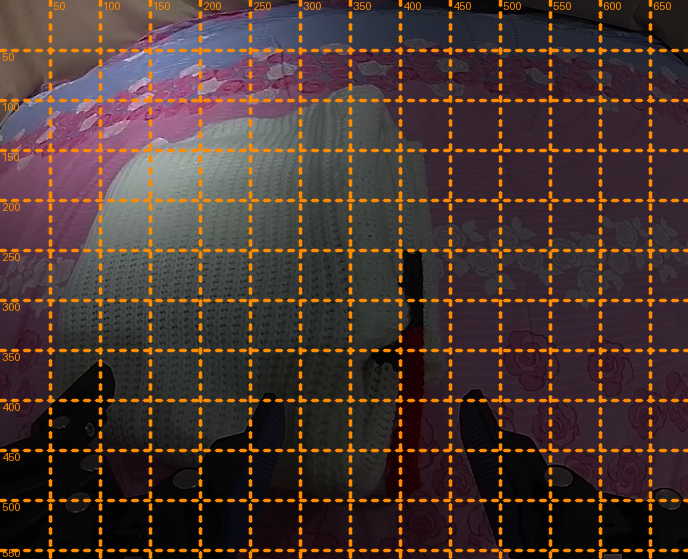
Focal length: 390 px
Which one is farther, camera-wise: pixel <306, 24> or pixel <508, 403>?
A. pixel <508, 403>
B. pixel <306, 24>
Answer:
B
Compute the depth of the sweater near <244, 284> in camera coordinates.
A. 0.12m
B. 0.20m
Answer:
B
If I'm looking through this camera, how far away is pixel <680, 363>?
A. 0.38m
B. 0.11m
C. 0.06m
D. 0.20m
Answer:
D
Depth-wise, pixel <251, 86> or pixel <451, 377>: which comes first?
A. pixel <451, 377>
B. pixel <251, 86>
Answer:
A
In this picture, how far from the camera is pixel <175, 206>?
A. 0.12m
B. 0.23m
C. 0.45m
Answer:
B
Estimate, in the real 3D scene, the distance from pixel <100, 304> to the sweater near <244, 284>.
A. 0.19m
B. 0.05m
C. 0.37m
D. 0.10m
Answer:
D
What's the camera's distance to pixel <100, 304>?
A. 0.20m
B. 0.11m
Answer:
A
